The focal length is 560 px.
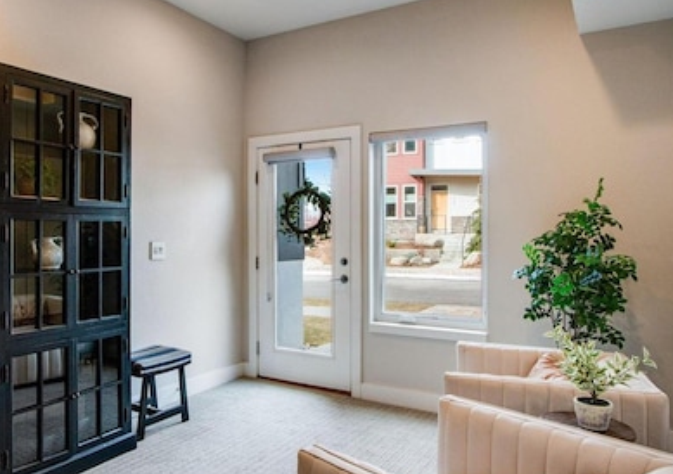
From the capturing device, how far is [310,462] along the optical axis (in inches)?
54.2

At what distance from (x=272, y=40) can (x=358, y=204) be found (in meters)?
1.67

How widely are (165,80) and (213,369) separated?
2335 millimetres

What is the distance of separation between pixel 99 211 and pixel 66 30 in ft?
4.05

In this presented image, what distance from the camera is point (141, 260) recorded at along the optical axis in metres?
3.85

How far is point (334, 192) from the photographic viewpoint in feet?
15.1

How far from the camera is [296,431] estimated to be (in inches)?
142

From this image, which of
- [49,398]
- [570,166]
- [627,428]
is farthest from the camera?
[570,166]

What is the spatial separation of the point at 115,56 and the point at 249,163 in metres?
1.55

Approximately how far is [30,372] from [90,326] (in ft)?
1.37

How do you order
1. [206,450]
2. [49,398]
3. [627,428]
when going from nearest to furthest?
1. [627,428]
2. [49,398]
3. [206,450]

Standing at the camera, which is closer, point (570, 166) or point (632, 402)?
point (632, 402)

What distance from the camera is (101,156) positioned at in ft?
10.1

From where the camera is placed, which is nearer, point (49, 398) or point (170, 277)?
point (49, 398)

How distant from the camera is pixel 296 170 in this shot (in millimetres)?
4850

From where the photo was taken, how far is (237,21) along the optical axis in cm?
459

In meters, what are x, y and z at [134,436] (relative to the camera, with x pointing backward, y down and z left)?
(-3.15, 1.19, 1.21)

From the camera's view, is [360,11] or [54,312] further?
[360,11]

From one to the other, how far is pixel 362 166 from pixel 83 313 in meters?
2.42

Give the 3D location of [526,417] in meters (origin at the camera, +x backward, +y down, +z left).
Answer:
(-1.83, 0.58, -0.59)

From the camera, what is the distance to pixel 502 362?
302 centimetres

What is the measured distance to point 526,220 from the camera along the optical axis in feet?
13.0

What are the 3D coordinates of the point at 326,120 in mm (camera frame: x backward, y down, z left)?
(-4645, -939, 102)
